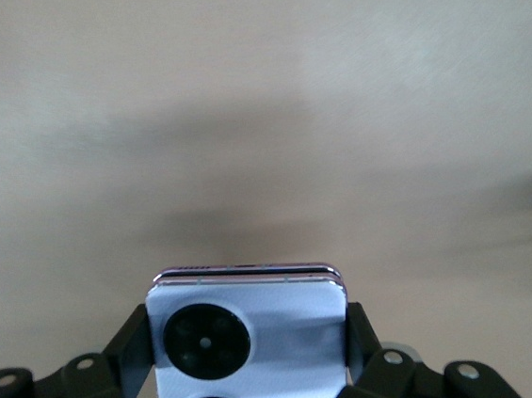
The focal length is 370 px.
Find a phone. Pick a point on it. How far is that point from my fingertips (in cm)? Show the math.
Where the fingertips would meet: at (250, 313), depth ≈ 16.4 cm
Phone: at (247, 331), depth ≈ 14.1 cm
Forward = object depth − fingertip depth = 14.1 − 16.4 = -2.3 cm
Right of the fingertips ≈ 0.0 cm
Down from the fingertips ≈ -0.1 cm
Total distance = √(forward² + right² + down²) = √((-2.3)² + 0.0² + (-0.1)²) = 2.3 cm
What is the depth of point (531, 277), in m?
0.29
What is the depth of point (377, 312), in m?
0.30
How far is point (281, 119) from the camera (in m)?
0.28
